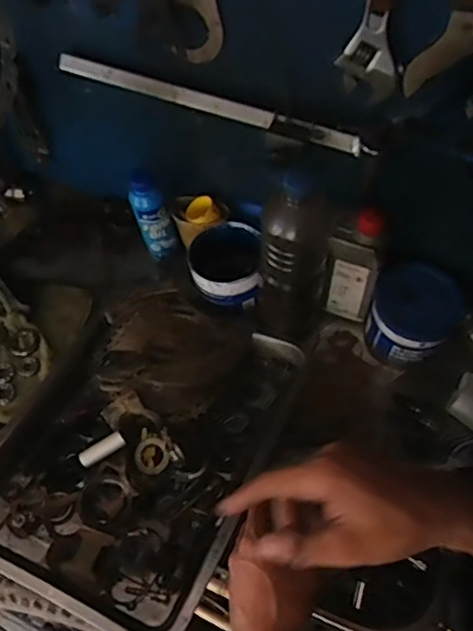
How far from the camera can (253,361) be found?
76.4 centimetres

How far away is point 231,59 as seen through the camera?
0.66 meters

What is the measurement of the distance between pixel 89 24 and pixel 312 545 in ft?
2.02

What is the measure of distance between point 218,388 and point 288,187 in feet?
0.86

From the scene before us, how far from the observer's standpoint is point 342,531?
0.38 metres

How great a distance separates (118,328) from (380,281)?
1.105ft

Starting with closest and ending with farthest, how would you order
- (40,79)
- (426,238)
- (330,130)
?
(330,130)
(426,238)
(40,79)

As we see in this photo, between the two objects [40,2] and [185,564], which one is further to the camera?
[40,2]

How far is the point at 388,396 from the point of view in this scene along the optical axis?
0.76 metres

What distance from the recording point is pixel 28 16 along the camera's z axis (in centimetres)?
72.8

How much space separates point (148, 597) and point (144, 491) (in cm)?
11.8

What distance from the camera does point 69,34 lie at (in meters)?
0.73

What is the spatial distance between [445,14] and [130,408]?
0.50 metres

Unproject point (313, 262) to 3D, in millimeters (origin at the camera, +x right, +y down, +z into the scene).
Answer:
(86, -58, 680)

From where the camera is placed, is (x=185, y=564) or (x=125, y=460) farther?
(x=125, y=460)

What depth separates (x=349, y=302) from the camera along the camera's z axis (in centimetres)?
77.8

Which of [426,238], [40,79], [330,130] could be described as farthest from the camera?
[40,79]

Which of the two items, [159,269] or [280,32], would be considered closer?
[280,32]

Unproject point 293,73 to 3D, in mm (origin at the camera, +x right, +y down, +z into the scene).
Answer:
(57, -243, 624)

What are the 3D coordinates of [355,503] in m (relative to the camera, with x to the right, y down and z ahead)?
(0.077, 0.122, 0.382)

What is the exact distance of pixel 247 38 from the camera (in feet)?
2.08

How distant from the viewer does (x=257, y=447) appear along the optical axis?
0.70 meters

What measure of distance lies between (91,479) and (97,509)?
34 millimetres
